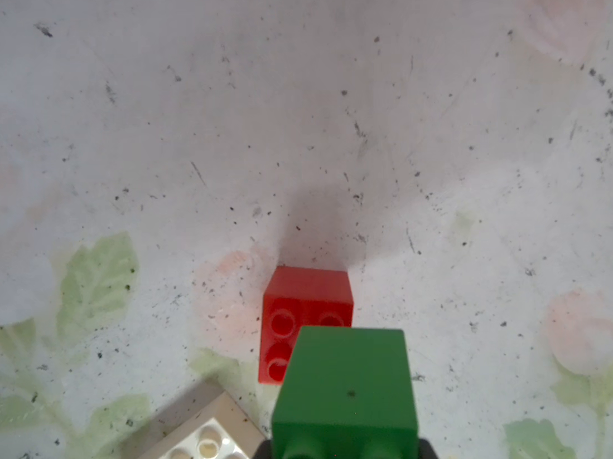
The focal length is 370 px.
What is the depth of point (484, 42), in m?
0.153
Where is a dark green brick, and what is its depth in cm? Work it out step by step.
Location: (346, 426)
Endpoints: (273, 434), (417, 441)
Size in pixels = sqrt((417 - 273)^2 + (441 - 434)^2) = 144 px
Actual size: about 3.1 cm
Depth = focal length * actual size / size in pixels = 370 * 3.1 / 144 = 8.0 cm
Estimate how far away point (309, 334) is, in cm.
11.3
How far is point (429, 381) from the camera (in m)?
0.180
